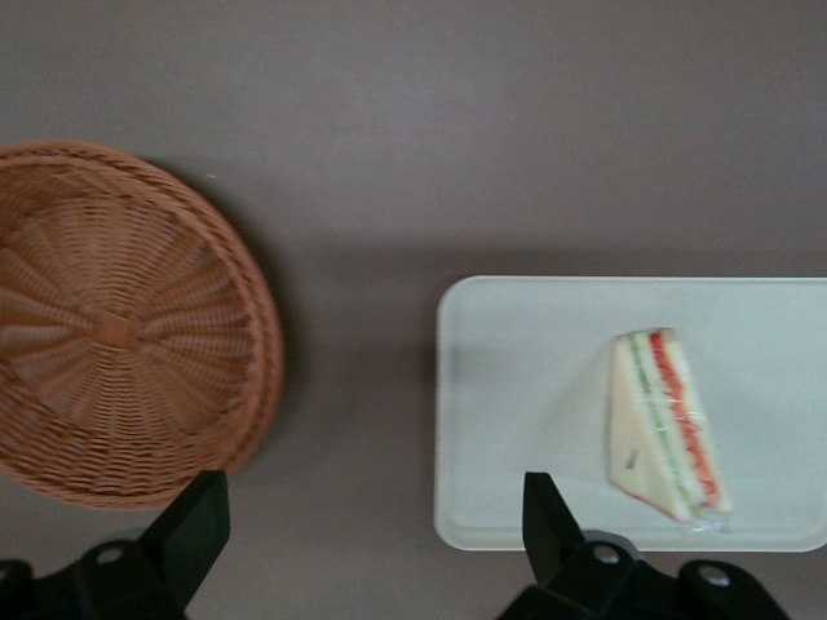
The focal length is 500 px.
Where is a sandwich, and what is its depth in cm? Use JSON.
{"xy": [666, 426], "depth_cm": 37.9}
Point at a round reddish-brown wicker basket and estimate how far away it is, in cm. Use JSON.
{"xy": [115, 323], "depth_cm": 41.5}
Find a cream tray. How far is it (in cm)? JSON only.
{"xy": [517, 386], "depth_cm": 43.8}
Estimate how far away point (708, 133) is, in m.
0.38
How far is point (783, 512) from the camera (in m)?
0.47
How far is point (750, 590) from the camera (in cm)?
9.1
